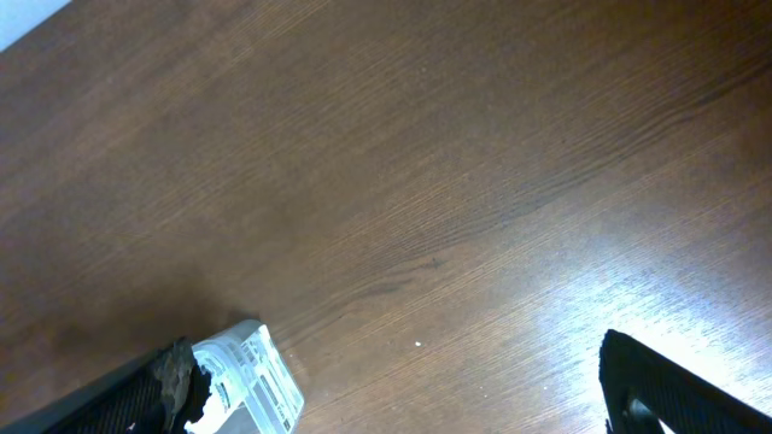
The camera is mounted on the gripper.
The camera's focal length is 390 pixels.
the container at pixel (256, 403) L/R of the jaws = left
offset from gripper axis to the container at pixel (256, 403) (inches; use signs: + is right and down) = [-4.1, 7.9]
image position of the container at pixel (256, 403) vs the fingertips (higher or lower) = lower
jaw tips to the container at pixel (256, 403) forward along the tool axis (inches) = 6.0
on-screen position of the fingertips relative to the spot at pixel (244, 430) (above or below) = above
